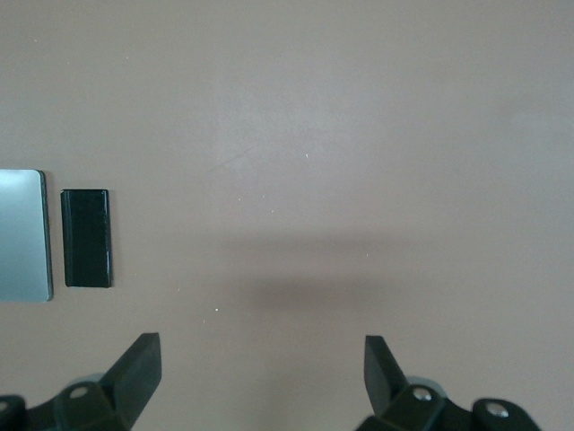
In reality, the phone at pixel column 84, row 206 is 2.9 inches wide.
In camera coordinates, the phone at pixel column 84, row 206 has a depth of 21.2 inches.
The length of the phone at pixel column 84, row 206 is about 6.1 inches.
